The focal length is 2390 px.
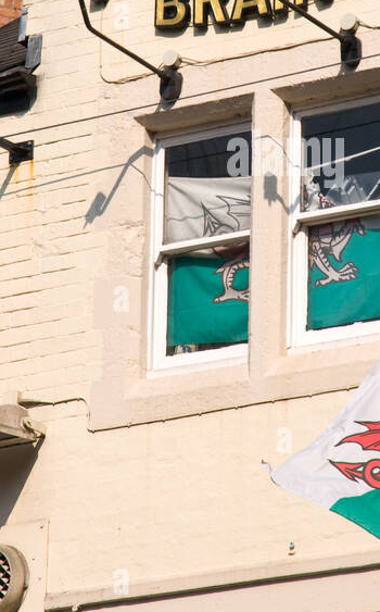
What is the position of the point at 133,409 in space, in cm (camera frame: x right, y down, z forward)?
(-37, 66, 1542)

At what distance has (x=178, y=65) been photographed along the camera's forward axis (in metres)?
16.2

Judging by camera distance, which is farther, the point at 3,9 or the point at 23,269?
the point at 3,9

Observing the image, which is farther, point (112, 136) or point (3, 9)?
point (3, 9)

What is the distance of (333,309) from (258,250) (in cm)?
63

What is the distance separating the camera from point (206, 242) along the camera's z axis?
15793 mm

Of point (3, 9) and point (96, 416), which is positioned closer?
point (96, 416)

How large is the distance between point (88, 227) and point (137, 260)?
495mm

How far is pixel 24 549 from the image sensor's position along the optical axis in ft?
51.1

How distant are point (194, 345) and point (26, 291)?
1352 millimetres

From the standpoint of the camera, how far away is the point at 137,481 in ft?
50.0

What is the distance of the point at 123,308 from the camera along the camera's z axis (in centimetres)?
1580

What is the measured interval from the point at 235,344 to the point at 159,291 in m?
0.71

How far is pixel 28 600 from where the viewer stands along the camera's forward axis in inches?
608

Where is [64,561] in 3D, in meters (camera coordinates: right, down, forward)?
(-0.80, 1.62, 15.37)

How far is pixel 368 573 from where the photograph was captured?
1422cm

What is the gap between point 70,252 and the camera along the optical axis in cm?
1620

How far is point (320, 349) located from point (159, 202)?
176 cm

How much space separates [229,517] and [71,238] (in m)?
2.49

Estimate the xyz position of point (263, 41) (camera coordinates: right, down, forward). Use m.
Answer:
(0.49, -1.76, 15.90)

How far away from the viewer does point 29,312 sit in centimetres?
1624
